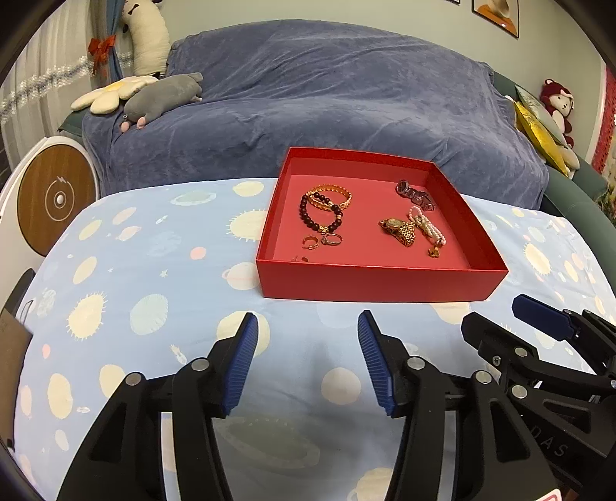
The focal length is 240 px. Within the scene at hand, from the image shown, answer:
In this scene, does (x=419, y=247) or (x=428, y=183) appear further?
(x=428, y=183)

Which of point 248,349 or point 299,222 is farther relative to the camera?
point 299,222

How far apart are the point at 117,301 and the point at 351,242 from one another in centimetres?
27.4

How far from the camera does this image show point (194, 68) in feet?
3.032

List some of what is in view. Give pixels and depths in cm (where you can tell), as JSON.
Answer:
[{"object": "pearl strand", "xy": [426, 226]}, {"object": "gold bangle", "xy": [332, 197]}, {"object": "shallow red box", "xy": [379, 279], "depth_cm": 18.7}, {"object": "dark bead bracelet", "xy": [308, 214]}, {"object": "pale blue planet-print cloth", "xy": [154, 270], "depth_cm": 22.8}, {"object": "purple clip", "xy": [414, 195], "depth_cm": 33.3}]

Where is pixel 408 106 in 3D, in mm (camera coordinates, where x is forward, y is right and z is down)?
(860, 454, -698)

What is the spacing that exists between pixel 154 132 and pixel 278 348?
0.954 meters

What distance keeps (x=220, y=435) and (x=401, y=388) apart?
13.9 centimetres

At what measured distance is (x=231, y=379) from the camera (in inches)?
2.82

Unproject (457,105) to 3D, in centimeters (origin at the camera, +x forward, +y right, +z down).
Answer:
(87.4, 77.3, -80.6)

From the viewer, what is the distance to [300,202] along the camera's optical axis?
303 millimetres

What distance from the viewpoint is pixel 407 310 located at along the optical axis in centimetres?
20.6

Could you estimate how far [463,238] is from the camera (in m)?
0.262

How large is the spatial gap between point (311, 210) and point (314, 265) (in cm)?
14.6

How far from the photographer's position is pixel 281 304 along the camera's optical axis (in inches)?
8.23

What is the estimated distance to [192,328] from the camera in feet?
0.610

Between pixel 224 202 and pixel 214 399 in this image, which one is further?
pixel 224 202

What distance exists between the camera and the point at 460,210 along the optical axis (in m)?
0.267
